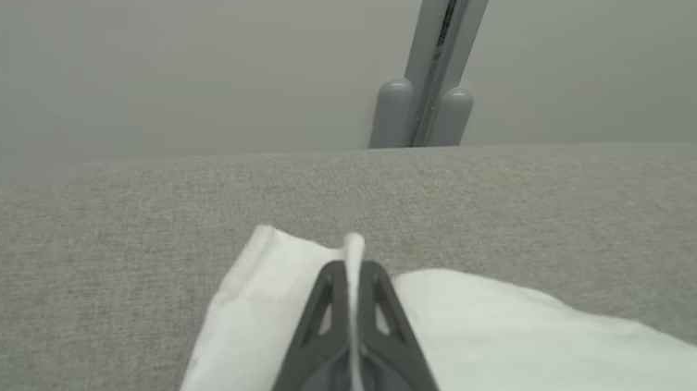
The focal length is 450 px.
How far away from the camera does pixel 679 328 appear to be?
15.8 cm

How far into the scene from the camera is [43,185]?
18.1cm

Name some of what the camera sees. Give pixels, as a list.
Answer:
- white sleeve (514, 370)

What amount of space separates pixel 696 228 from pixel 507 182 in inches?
3.80

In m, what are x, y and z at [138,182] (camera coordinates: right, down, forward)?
(-0.086, -0.005, 0.191)

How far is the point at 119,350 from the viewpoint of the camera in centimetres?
12.5

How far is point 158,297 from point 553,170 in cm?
20.4

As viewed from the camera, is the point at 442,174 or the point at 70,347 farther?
the point at 442,174

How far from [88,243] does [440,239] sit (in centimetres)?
12.9

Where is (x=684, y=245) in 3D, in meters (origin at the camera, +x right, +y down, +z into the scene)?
(0.158, 0.023, 0.203)

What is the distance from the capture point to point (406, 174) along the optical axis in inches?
8.72

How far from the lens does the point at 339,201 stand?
7.70 inches

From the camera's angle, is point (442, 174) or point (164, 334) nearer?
point (164, 334)

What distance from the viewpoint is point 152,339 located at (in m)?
0.129

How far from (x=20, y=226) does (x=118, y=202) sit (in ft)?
0.107

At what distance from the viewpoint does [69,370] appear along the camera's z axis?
0.390 ft

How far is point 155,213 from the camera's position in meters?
0.175
